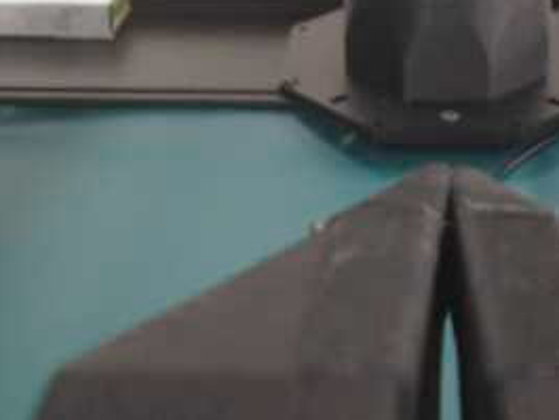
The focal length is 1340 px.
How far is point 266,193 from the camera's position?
2.314 ft

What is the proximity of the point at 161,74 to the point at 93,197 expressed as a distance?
0.480ft

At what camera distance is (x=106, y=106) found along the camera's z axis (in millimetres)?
796

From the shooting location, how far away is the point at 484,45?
728 mm

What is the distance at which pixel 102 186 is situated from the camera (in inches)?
28.31

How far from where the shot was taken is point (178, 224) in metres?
0.684

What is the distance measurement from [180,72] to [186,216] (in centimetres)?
17.1

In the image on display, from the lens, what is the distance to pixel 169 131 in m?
0.766

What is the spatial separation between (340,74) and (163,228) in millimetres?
168

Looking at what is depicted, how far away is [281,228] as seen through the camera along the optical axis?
26.55 inches

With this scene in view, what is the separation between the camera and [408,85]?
745mm

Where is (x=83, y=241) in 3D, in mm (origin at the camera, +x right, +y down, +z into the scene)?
(-96, 15, 676)

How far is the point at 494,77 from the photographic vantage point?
740mm

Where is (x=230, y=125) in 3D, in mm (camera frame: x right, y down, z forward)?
(-28, -48, 770)

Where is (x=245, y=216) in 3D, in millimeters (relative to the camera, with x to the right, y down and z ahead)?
(-17, 3, 686)
